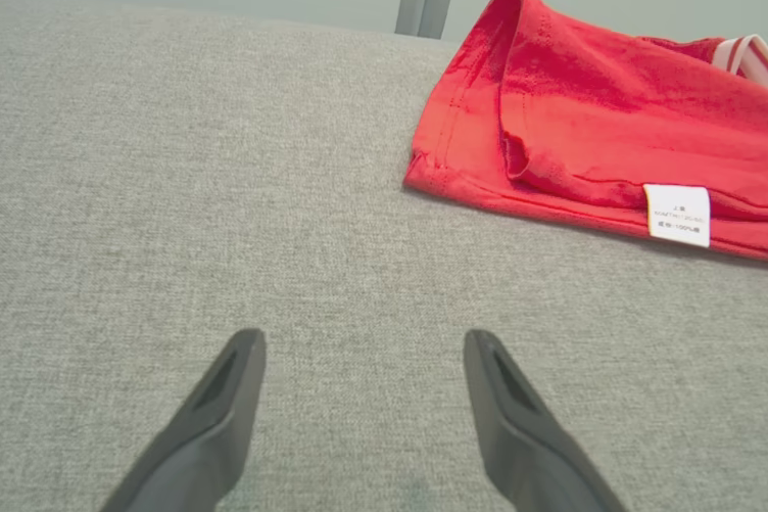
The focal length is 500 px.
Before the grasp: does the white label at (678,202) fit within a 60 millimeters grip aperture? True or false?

True.

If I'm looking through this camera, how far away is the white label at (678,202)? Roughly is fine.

207 millimeters.

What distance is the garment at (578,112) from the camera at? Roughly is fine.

252 millimeters.

